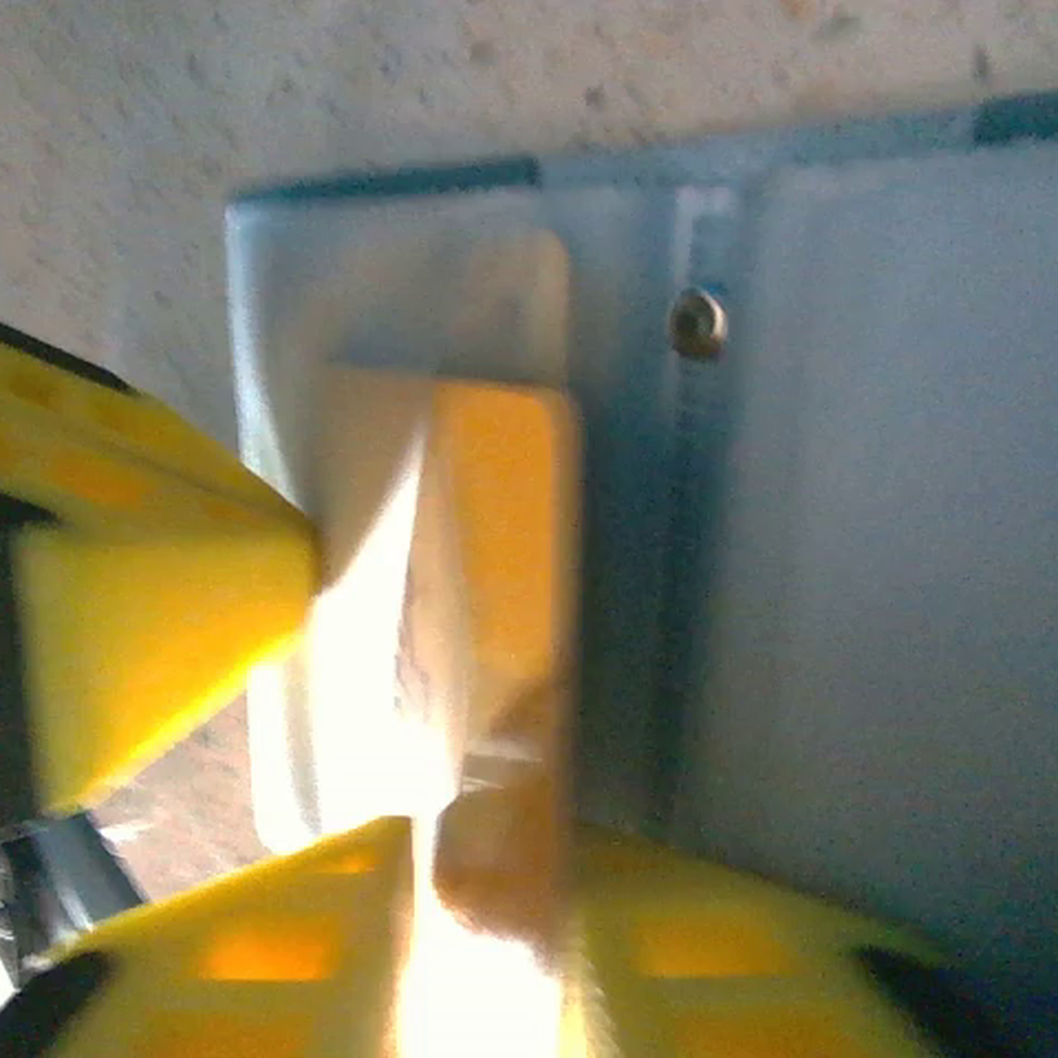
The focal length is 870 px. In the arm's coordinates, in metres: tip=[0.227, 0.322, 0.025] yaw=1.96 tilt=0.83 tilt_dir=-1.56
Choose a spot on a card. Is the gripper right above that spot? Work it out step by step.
Card: pixel (508, 486)
Going straight down, the gripper lands at: (478, 858)
Error right in the picture ≈ 0.005 m
Error up in the picture ≈ 0.041 m
Picture right, in the arm's axes = (cos(yaw), sin(yaw)) = (cos(1.96), sin(1.96)) = (-0.379, 0.925)
Picture up, in the arm's axes = (-sin(yaw), cos(yaw)) = (-0.925, -0.379)
Move = error right · picture right + error up · picture up = 0.005 · (-0.379, 0.925) + 0.041 · (-0.925, -0.379) = (-0.040, -0.011) m
Target = tip + move = (0.227, 0.322) + (-0.040, -0.011) = (0.187, 0.311) m
Distance to move = √((-0.040)² + (-0.011)²) = 0.041 m
Lined up (within 0.02 m)? 0.041 ≥ 0.02, so no
